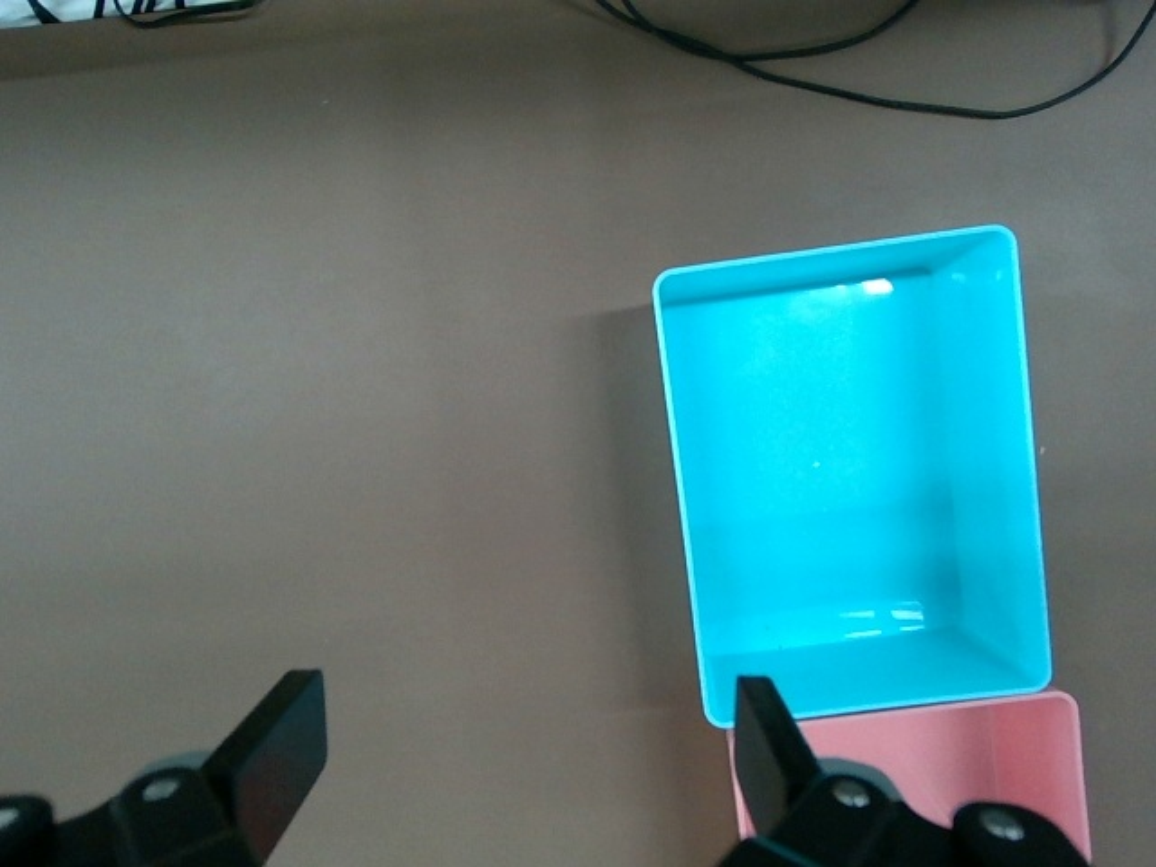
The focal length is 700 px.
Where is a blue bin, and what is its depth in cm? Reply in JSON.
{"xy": [849, 407], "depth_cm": 56.6}
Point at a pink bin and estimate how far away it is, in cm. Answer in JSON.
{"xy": [1008, 750], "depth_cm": 56.6}
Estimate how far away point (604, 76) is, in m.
0.552
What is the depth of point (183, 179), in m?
0.569
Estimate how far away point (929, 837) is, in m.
0.101
